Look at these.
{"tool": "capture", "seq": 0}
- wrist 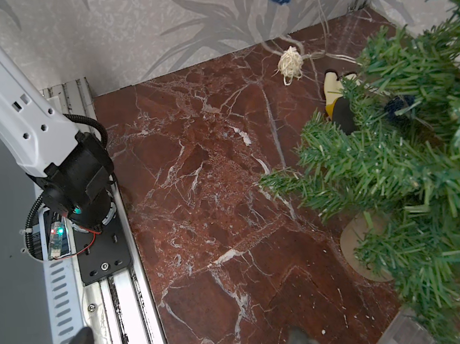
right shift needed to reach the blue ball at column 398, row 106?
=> yes
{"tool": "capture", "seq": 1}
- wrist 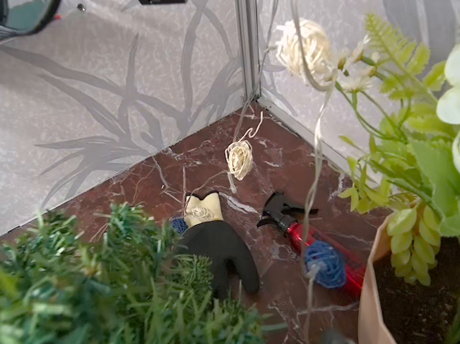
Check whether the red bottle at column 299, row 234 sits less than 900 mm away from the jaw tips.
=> yes
